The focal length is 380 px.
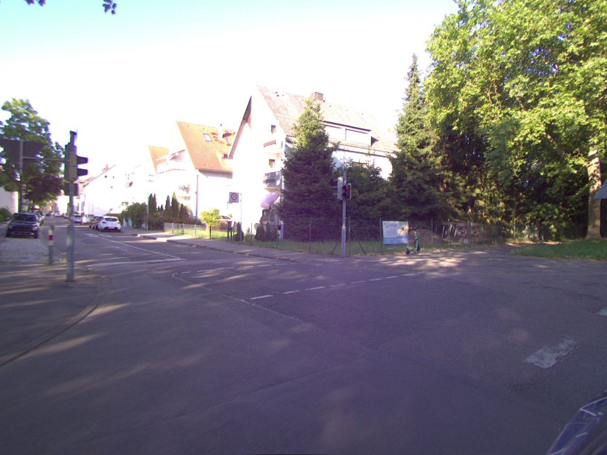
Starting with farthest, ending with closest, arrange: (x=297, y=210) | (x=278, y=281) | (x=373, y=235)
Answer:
(x=373, y=235) → (x=297, y=210) → (x=278, y=281)

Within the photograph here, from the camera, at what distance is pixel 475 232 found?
23.1 metres

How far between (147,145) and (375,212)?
4753 cm

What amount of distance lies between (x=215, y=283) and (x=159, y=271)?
2785 mm

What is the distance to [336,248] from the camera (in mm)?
18759

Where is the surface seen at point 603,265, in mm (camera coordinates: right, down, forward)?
(9713, 1190, 12593)

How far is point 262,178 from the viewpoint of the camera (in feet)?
98.8

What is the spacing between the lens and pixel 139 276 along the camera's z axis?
9.52 m

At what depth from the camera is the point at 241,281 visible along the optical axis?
8.89m

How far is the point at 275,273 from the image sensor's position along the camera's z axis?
1018cm

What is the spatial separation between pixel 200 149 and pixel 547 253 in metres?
37.8

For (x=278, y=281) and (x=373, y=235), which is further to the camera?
(x=373, y=235)

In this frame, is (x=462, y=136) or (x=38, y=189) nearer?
(x=462, y=136)

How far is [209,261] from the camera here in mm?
12572

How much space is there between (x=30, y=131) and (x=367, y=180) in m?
24.3

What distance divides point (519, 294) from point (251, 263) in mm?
7687

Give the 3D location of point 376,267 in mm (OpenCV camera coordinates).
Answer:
(2335, 1218, 12133)

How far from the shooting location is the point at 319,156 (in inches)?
975

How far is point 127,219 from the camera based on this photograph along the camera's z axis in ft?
152

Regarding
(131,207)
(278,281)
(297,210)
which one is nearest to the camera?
(278,281)

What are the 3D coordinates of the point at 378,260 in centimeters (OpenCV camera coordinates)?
(269, 113, 1365)

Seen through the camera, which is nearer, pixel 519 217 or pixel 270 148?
pixel 270 148

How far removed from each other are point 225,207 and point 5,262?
3406 cm
